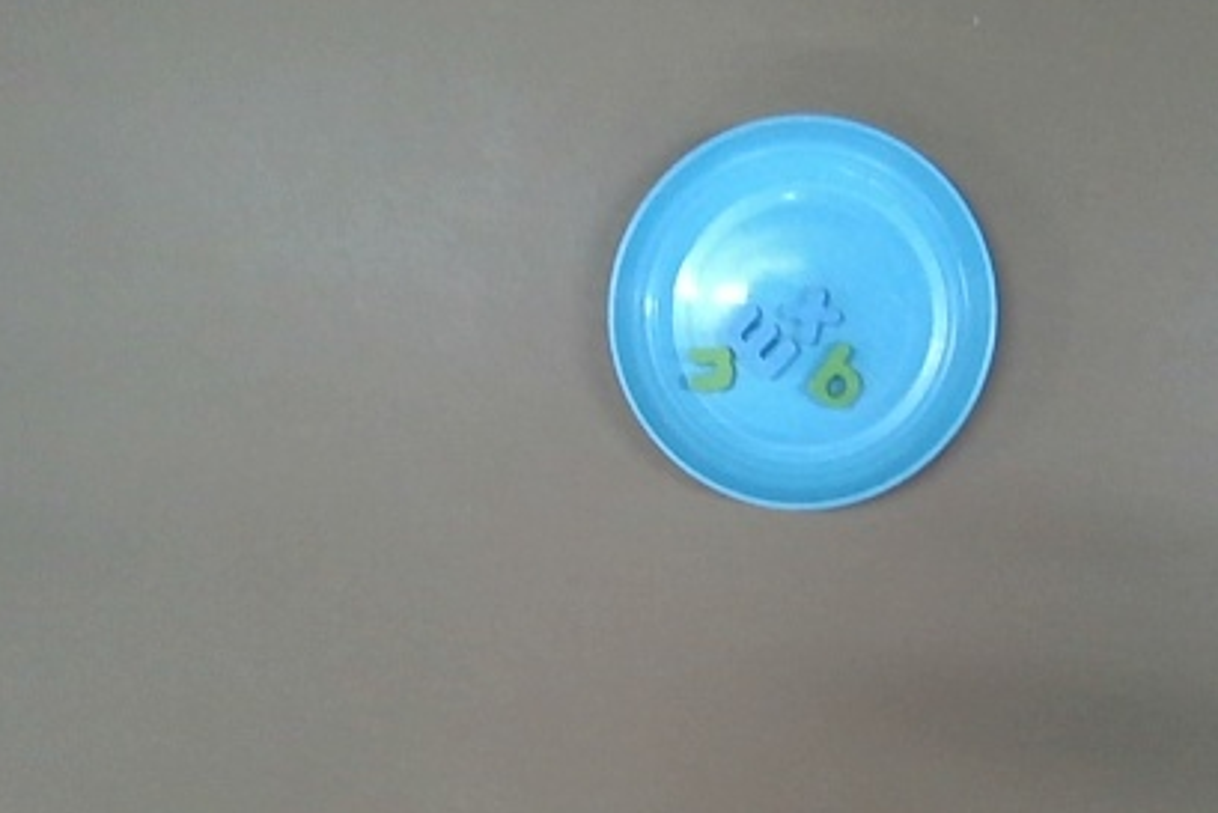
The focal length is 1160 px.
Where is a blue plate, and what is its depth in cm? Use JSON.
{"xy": [802, 317], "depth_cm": 61.3}
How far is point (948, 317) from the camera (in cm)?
60.4
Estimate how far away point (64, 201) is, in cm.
62.6
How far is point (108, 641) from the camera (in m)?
0.663
